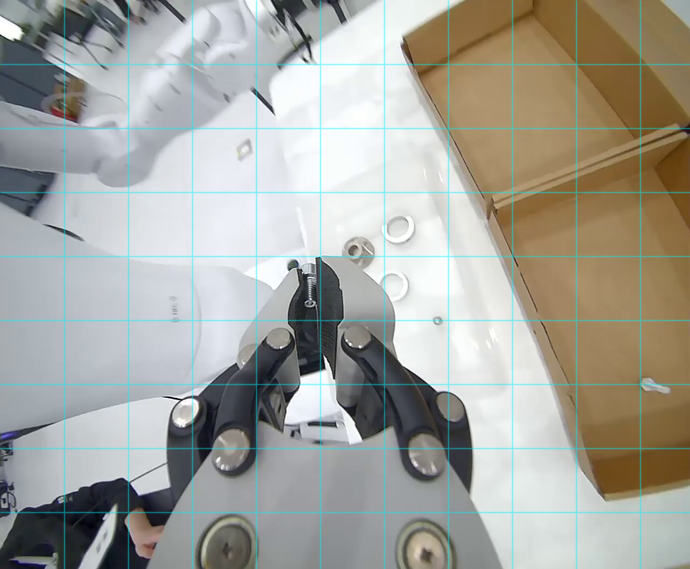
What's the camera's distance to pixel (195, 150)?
206.6 cm
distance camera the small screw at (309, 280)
12.7 cm
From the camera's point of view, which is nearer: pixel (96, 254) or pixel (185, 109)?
Pixel (96, 254)
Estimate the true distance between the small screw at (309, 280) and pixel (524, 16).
57.8 cm
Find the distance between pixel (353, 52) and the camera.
51.9 cm
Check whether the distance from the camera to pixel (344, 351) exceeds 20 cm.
No
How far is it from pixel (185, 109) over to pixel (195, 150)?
201.1 cm
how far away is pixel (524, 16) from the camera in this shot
35.8 cm
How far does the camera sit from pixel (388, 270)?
40.4 cm
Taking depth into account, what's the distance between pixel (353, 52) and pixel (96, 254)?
59.6 cm
